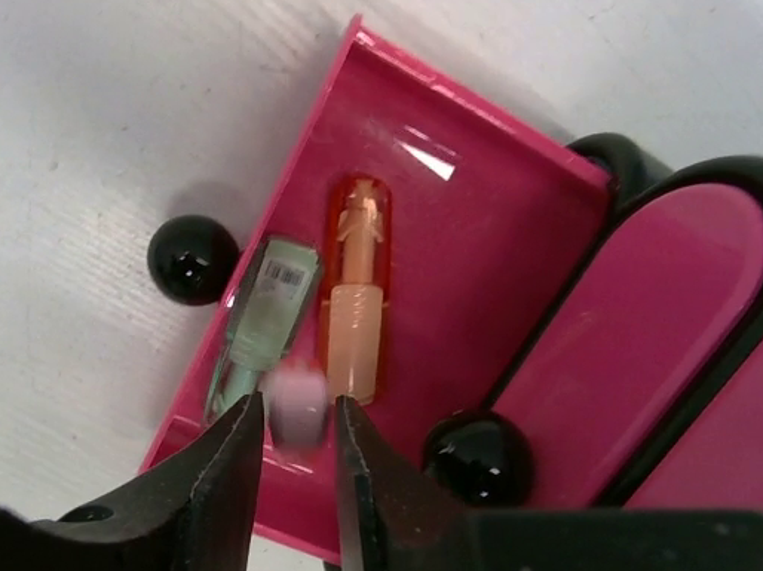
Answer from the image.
Prompt: Is the open pink drawer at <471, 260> at a distance of less than 0.05 m from the tips of the gripper fingers? (Y/N)
Response: N

Prompt: What is the depth value of the pale pink pen? Roughly is fine.
Response: roughly 0.14 m

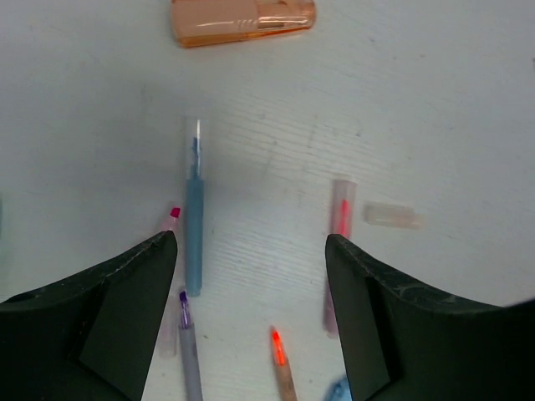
Prompt: Is the pink pen at <343, 218> at a distance of less than 0.23 m from the tips of the gripper fingers? (Y/N)
Response: Y

Prompt: What is the depth value of the grey-blue pen at <194, 235>? Roughly is fine.
Response: roughly 0.22 m

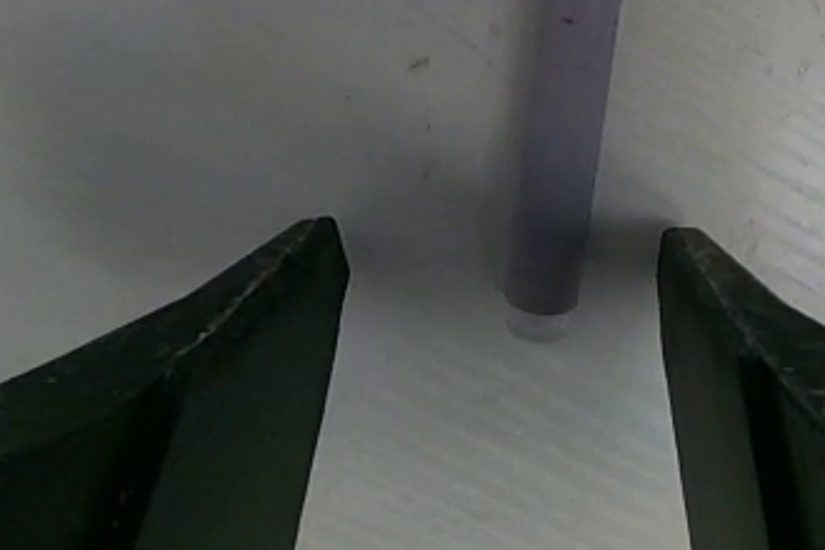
Prompt: Is the thin purple pen at <578, 26> at a distance of less than 0.023 m from the tips of the gripper fingers? (Y/N)
Response: N

